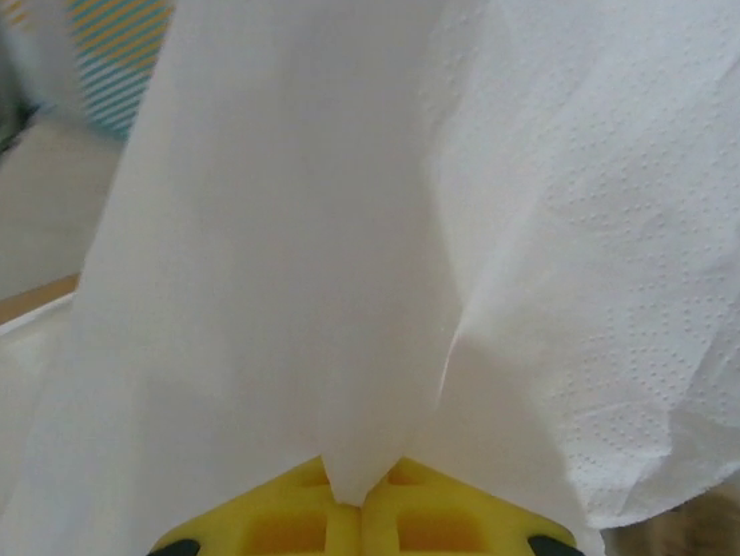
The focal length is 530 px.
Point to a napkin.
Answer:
(337,229)

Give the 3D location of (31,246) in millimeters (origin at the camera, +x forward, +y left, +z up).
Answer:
(462, 306, 28)

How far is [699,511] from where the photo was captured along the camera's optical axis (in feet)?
1.591

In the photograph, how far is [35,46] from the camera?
0.486 m

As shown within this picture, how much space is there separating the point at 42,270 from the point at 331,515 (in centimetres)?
48.2

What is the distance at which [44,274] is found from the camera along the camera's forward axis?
45.3cm

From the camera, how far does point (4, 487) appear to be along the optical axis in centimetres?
34.7

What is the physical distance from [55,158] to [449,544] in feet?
1.875

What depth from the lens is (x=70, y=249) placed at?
472 mm

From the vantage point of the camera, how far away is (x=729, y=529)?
467 millimetres

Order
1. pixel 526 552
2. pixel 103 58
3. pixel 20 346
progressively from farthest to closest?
pixel 103 58 > pixel 20 346 > pixel 526 552

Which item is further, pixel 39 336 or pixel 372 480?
pixel 39 336

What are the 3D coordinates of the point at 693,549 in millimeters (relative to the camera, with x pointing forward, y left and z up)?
(477, -294, -247)

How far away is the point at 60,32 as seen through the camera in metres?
0.470

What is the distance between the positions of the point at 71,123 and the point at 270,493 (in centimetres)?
60.0

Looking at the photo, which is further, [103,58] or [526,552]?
[103,58]

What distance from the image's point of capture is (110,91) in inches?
20.37
